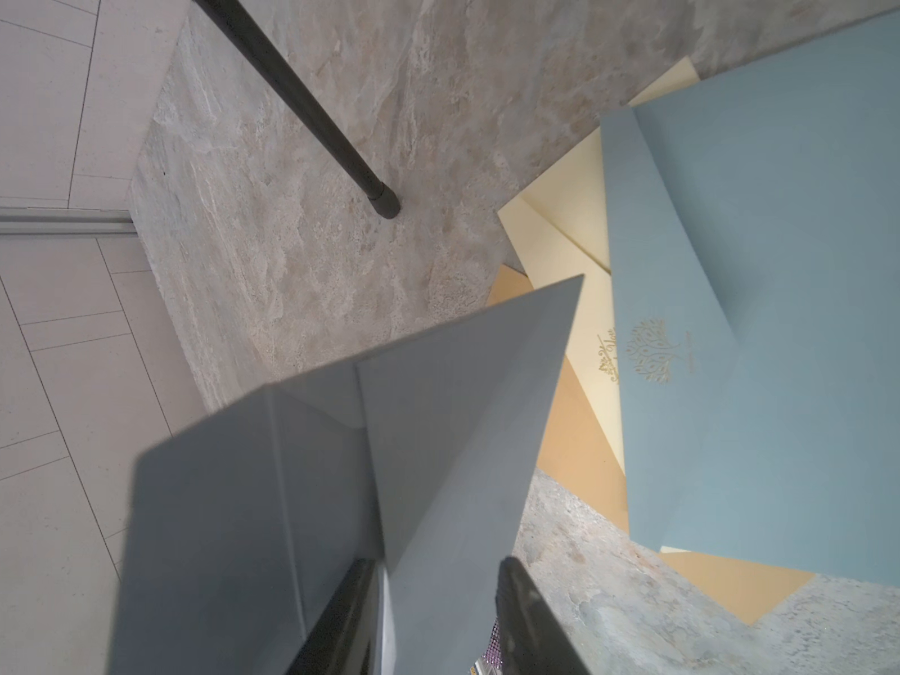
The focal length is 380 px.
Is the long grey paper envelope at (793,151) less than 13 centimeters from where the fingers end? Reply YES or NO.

NO.

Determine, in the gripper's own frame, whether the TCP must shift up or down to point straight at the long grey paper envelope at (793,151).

Up.

